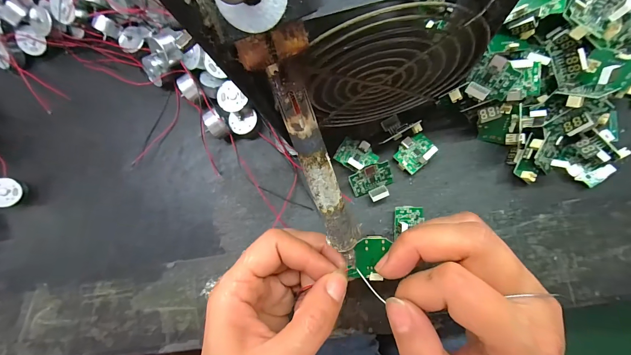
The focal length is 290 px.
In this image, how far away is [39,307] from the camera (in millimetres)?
242

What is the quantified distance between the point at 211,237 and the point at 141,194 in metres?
0.07

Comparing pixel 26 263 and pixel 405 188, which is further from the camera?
pixel 26 263

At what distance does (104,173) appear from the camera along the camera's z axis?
26.0 centimetres

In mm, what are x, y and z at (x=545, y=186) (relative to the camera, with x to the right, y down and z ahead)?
(166, 6, 211)

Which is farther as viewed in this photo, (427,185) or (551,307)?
(427,185)

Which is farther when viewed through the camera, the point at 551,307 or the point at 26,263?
the point at 26,263

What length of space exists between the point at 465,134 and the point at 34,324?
38.0cm

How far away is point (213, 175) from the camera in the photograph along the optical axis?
0.24m

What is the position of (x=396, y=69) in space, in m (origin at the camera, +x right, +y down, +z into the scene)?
(0.043, -0.057, 0.156)

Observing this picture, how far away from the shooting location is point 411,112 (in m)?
0.23

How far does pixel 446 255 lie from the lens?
0.432 ft

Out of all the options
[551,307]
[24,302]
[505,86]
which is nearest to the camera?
[551,307]

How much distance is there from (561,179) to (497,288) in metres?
0.14

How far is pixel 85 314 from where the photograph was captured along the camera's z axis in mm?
238

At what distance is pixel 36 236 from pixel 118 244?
78mm

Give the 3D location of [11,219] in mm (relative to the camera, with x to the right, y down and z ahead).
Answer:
(-270, 37, 260)

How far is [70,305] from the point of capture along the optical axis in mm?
240

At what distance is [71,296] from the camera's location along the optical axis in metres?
0.24

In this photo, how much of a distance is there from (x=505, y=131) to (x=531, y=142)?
0.02 meters

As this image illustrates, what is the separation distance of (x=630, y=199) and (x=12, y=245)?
1.609 ft

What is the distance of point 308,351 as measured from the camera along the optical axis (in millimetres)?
134

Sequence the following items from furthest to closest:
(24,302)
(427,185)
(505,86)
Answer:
(24,302), (427,185), (505,86)
